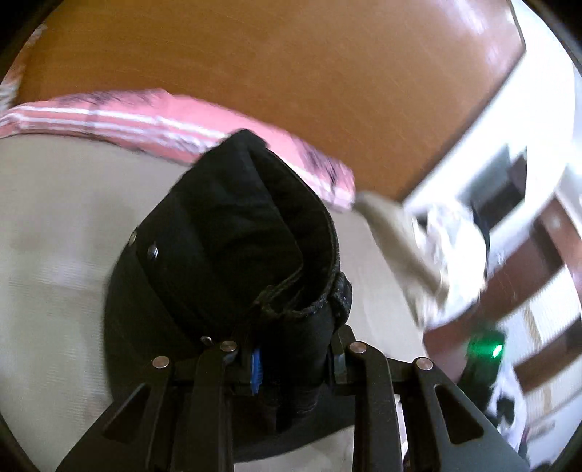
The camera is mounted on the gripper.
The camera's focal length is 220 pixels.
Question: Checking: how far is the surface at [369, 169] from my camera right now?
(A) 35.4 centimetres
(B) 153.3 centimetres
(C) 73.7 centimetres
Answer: C

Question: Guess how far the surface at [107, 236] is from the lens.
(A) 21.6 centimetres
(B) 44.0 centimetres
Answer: A

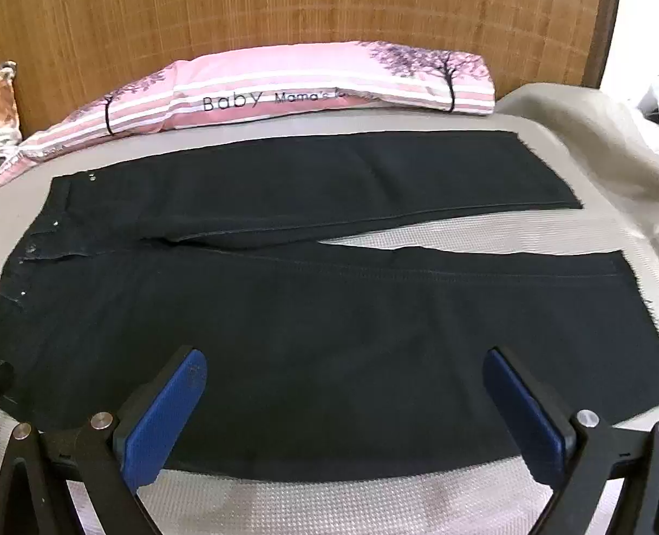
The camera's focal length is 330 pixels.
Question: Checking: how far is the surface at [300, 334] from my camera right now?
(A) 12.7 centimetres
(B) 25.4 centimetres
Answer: B

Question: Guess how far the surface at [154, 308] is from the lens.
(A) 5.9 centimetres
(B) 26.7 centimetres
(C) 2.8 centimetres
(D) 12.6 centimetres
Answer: B

